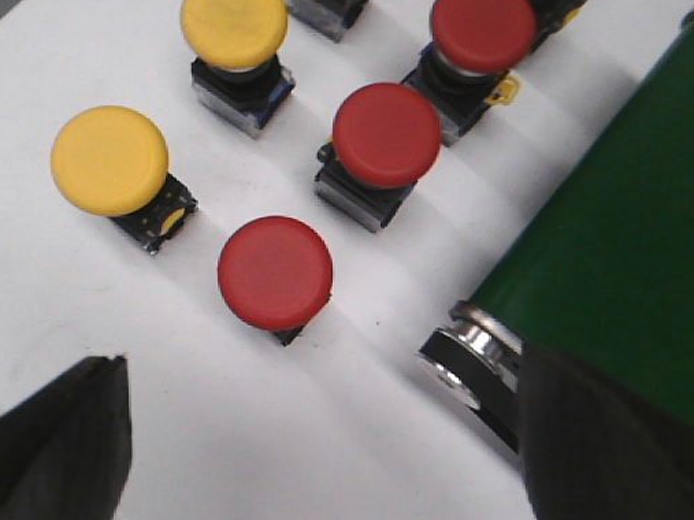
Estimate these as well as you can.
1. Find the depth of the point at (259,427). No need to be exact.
Its depth is about 0.28 m.
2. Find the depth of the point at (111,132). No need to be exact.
Its depth is about 0.22 m.
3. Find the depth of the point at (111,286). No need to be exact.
Its depth is about 0.28 m.
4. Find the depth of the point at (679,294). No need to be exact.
Its depth is about 0.24 m.
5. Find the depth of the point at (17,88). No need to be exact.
Its depth is about 0.30 m.
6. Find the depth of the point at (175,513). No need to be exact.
Its depth is about 0.27 m.
